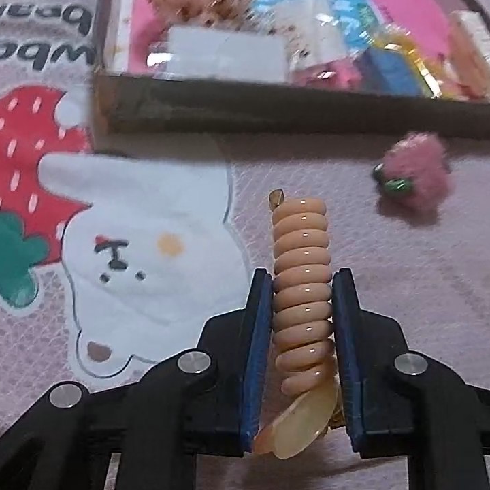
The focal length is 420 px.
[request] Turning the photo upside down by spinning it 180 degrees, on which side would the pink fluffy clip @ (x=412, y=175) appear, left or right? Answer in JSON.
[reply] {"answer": "left"}
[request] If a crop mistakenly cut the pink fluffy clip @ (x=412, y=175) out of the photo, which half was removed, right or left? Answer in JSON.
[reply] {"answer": "right"}
